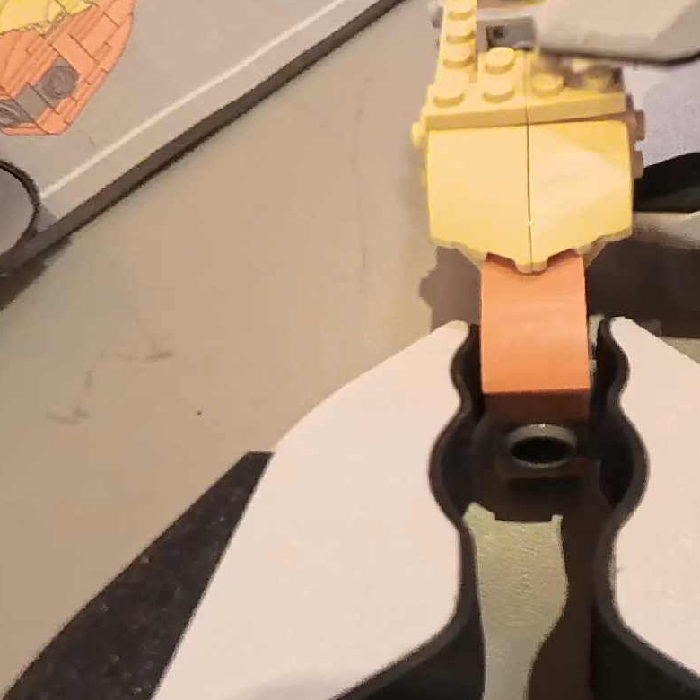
What's the depth of the point at (x=98, y=246) in this frame in centimetres?
Around 17.9 cm.

What's the distance from my viewpoint to the point at (x=695, y=410) in centimetres?
The depth is 9.2 cm.

Please tell me the depth of the point at (x=48, y=115) as seen from the camera. Report lengths in centimetres.
About 18.6 cm from the camera.

12 cm — is the point at (x=204, y=371) closer than that to the camera?
no

